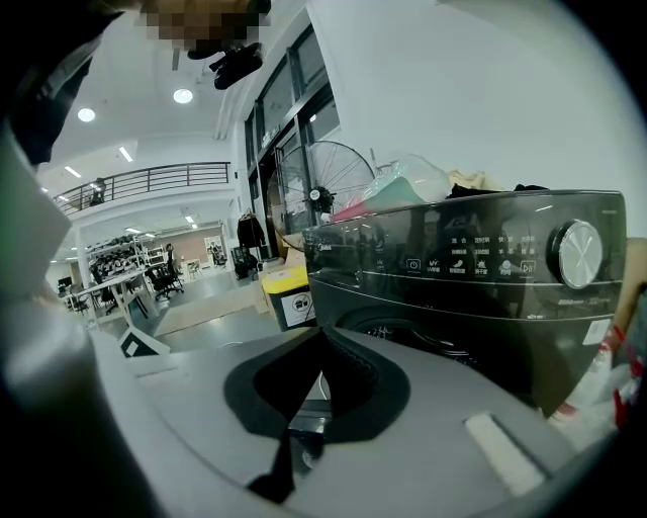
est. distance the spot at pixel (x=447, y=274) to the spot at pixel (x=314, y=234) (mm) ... 272
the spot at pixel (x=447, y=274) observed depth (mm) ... 149
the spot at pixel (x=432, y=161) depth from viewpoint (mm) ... 652
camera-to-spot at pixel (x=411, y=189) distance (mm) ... 180
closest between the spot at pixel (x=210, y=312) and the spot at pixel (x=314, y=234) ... spot at pixel (x=314, y=234)
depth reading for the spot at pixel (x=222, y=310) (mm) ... 2448
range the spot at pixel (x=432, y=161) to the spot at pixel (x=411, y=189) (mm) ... 789
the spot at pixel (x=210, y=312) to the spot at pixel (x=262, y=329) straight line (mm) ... 1473
